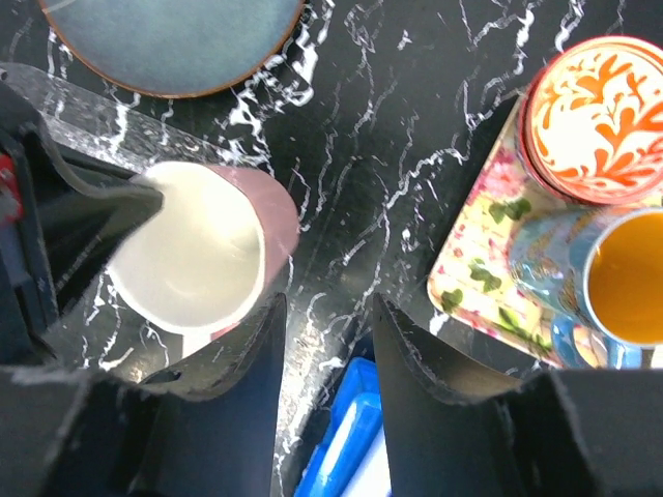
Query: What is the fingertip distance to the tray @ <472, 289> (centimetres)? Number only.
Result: 24.5
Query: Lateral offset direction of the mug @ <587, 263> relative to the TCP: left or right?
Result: right
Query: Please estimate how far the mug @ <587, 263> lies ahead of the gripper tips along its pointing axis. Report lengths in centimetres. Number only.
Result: 6.8
